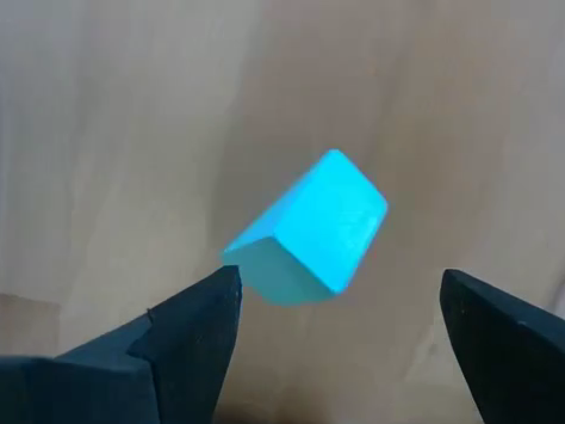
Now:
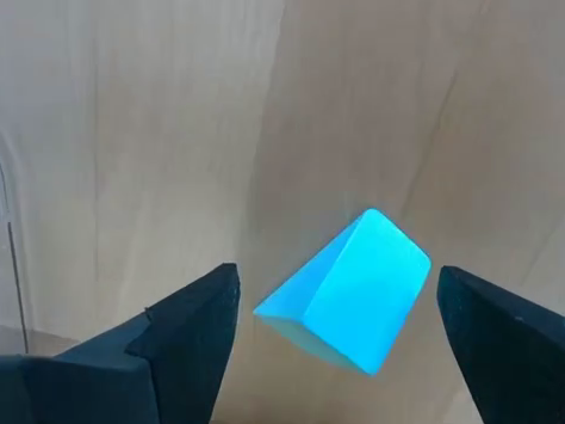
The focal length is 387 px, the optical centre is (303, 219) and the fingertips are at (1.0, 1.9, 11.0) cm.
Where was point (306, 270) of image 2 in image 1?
[275, 207]
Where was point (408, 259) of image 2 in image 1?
[366, 195]
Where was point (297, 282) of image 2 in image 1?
[267, 215]
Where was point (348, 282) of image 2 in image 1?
[316, 206]
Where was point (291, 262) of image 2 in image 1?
[259, 204]
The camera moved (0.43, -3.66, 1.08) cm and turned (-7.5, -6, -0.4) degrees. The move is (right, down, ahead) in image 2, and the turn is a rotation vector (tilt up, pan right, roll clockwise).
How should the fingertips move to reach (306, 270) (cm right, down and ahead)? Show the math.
Match in image 1: (275, 207)
Lens distortion: small
With the camera's turn undone = (275, 207) rotated by (7.5, 6, 0.4) degrees = (316, 156)
Disparity in y = 156 - 270 = -114 px
Pixels from centre = 156 - 219 = -63 px
Depth = (focal length * move down - pixels from centre * move ahead) / disparity = (387 * (-3.66) - (-63) * 1.08) / (-114) = (-1416.42 - (-68.04)) / (-114) = -1348.38 / (-114) = 11.8 cm
Right of the camera = (x - centre x) * depth / focal length = (306 - 303) * 11.8 / 387 = 0.1 cm
Down from the camera = (y - centre y) * depth / focal length = (270 - 219) * 11.8 / 387 = 1.6 cm
Offset = (right, down, depth) - fingertips = (0.1, 1.6, 11.8) - (1.0, 1.9, 11.0) = (-0.9, -0.3, 0.8) cm
Between the fingers? maybe
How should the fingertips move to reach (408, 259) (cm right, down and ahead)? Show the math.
Match in image 1: (366, 195)
Lens distortion: small
With the camera's turn undone = (366, 195) rotated by (7.5, 6, 0.4) degrees = (410, 143)
Disparity in y = 143 - 259 = -116 px
Pixels from centre = 143 - 219 = -76 px
Depth = (focal length * move down - pixels from centre * move ahead) / disparity = (387 * (-3.66) - (-76) * 1.08) / (-116) = (-1416.42 - (-82.08)) / (-116) = -1334.34 / (-116) = 11.5 cm
Right of the camera = (x - centre x) * depth / focal length = (408 - 303) * 11.5 / 387 = 3.1 cm
Down from the camera = (y - centre y) * depth / focal length = (259 - 219) * 11.5 / 387 = 1.2 cm
Offset = (right, down, depth) - fingertips = (3.1, 1.2, 11.5) - (1.0, 1.9, 11.0) = (2.1, -0.7, 0.5) cm
Between the fingers? maybe
